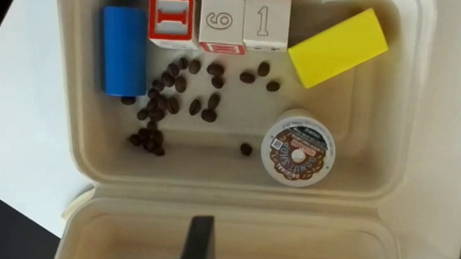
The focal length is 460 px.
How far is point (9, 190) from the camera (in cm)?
38.6
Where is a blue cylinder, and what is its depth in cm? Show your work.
Pixel: (122, 19)
Edge pixels: (124, 7), (124, 96)
Size in the image = 96 - 7 = 89 px
Real size ≈ 6.0 cm
Distance from the camera = focal length × real size / size in the image = 460 × 6.0 / 89 = 31.0 cm
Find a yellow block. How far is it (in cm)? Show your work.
Pixel: (348, 44)
Edge pixels: (295, 69), (381, 28)
Size in the image = √((381 - 295)² + (69 - 28)²) = 95 px
Real size ≈ 6.1 cm
Distance from the camera = focal length × real size / size in the image = 460 × 6.1 / 95 = 29.5 cm
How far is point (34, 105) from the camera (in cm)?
36.6
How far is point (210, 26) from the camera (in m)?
0.308
